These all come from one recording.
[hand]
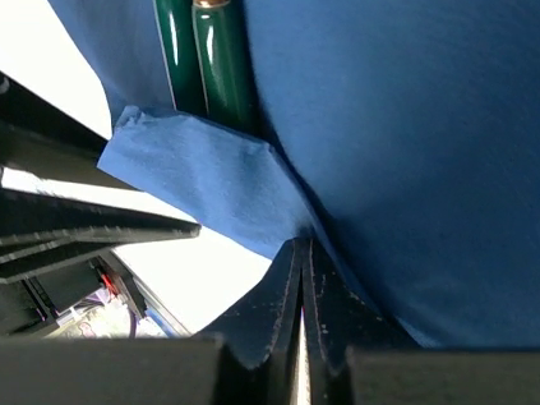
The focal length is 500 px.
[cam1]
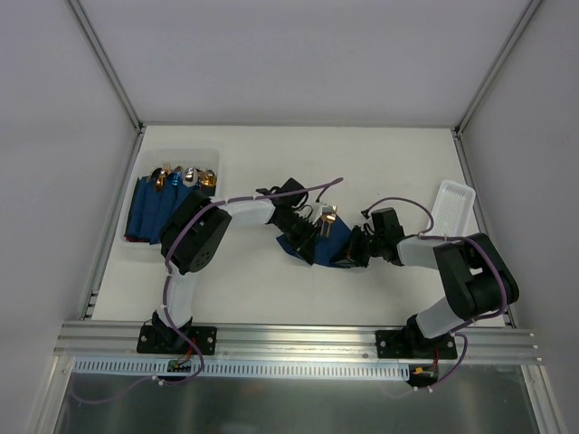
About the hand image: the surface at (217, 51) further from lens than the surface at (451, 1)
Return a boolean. True
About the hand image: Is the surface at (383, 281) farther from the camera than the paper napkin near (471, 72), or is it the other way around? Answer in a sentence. The surface at (383, 281) is more distant.
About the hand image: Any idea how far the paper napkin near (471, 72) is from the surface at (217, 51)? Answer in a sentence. My estimate is 0.069 m.
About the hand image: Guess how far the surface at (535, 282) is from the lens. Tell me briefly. Close to 0.094 m.
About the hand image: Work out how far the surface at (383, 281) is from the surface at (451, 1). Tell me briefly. Close to 0.077 m.
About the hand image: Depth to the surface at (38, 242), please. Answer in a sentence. I'd estimate 0.170 m.
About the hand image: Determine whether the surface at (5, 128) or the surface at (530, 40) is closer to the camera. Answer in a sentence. It's the surface at (530, 40).
